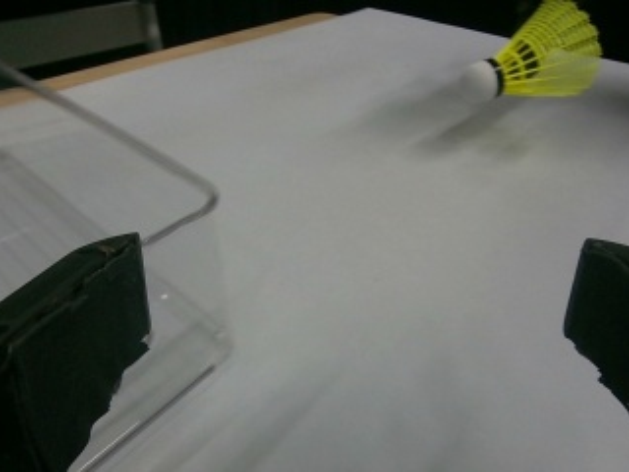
* **point <394, 63> ↔ the shuttlecock at <549, 54> distance:** 20.7 cm.
* **depth at the shuttlecock at <549, 54>:** 27.9 cm.
* **depth at point <287, 244>:** 23.5 cm.
* **distance camera to point <400, 189>:** 28.0 cm.
* **point <20, 83> distance from point <236, 345>:** 16.7 cm.
* **closer one (point <236, 345>, point <394, 63>):** Point <236, 345>.
